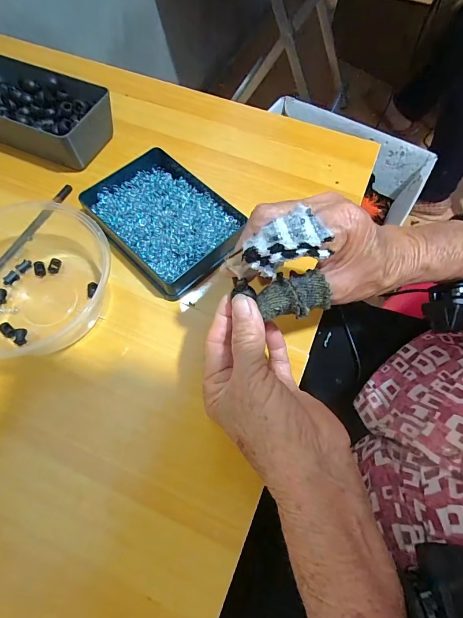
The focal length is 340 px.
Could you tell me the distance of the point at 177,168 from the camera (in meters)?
0.370

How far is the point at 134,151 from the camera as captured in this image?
0.418 metres

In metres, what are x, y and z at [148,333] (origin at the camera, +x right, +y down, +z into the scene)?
(-0.077, 0.023, 0.315)

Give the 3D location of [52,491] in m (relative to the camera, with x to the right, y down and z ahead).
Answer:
(-0.137, 0.140, 0.261)

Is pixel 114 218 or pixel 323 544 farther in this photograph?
pixel 114 218

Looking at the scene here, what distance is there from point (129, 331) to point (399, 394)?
0.256 m

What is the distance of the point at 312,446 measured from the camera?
0.186m

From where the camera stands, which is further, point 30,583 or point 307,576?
point 30,583

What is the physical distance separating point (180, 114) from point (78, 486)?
0.433 m

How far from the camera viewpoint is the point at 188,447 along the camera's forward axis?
10.73 inches

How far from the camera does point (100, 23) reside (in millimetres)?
677

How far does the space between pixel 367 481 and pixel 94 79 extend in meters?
0.577

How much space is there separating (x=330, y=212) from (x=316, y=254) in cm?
2.7

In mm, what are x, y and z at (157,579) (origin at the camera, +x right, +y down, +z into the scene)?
(-51, 188, 237)

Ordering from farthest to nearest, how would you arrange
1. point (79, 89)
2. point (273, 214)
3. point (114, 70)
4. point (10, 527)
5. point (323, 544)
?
1. point (114, 70)
2. point (79, 89)
3. point (10, 527)
4. point (273, 214)
5. point (323, 544)

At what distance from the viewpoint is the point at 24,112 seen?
402mm

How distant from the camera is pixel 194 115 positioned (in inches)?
17.34

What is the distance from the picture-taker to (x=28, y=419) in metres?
0.280

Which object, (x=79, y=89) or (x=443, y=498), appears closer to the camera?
(x=443, y=498)

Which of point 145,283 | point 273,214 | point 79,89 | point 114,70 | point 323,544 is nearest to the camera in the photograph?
point 323,544

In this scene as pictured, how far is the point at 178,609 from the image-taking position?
0.750ft

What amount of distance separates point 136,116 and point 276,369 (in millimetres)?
376

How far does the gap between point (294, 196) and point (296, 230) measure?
0.213 m
